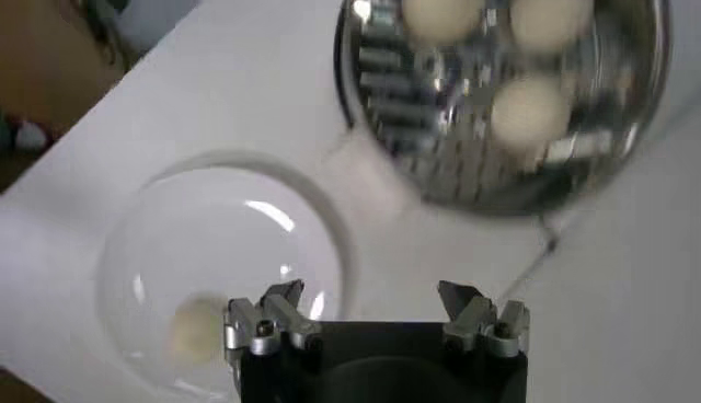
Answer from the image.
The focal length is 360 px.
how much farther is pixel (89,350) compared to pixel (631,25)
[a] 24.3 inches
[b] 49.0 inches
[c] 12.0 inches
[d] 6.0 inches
[d]
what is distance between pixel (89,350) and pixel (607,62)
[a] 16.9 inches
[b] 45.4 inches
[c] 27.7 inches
[c]
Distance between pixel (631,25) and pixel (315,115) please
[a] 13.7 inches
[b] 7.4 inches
[a]
